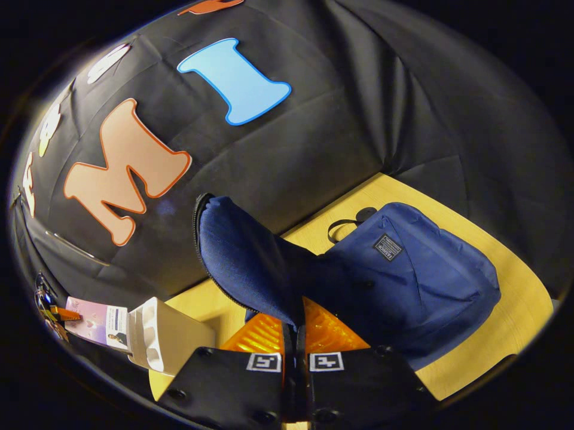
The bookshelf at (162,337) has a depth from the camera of 10 in.
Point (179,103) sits 13 in from the camera.
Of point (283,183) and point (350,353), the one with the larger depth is point (283,183).
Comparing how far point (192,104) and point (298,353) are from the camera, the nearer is point (298,353).
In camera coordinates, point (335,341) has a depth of 3 in.
